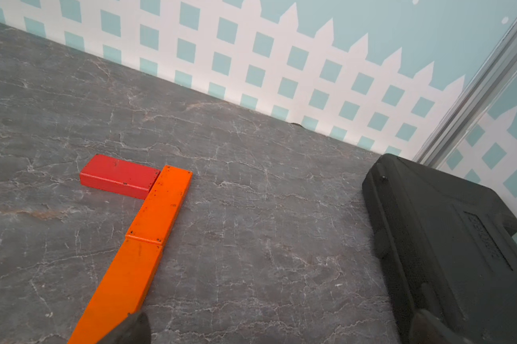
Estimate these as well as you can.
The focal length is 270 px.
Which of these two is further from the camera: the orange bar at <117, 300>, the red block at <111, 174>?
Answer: the red block
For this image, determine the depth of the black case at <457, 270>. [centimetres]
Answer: approximately 23.2 centimetres
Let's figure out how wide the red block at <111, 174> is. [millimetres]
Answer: approximately 32 millimetres
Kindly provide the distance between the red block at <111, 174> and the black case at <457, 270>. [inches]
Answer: approximately 12.8 inches
